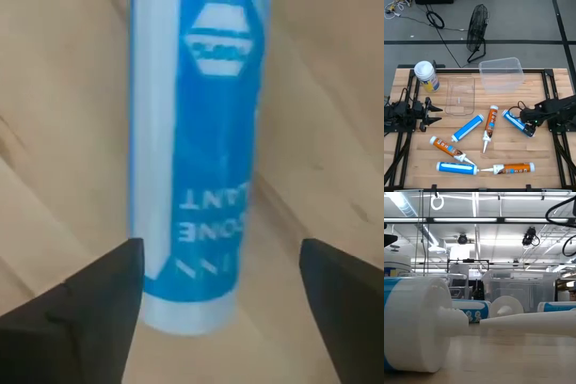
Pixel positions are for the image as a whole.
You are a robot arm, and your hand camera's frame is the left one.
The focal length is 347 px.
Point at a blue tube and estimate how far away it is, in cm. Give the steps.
Pixel: (199, 160)
Opposite edges: (129, 167), (252, 168)
Size in the image = √((252 - 129)² + (168 - 167)²) = 123 px
True size ≈ 4.5 cm
Distance = focal length × true size / size in the image = 347 × 4.5 / 123 = 12.7 cm
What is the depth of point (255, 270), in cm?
18.1
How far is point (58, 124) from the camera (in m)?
0.166
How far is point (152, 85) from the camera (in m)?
0.111
